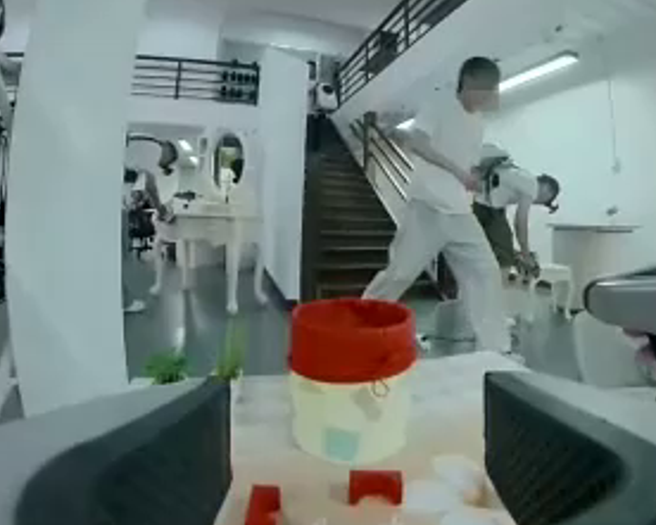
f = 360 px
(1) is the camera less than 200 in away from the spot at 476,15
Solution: Yes.
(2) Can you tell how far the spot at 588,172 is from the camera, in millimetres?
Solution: 2990 mm.
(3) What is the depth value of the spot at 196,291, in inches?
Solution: 140.1 in.
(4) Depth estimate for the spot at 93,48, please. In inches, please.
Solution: 26.8 in.
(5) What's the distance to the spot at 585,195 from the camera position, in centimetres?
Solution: 306.2 cm.
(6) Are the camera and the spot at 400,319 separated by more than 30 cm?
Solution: Yes.
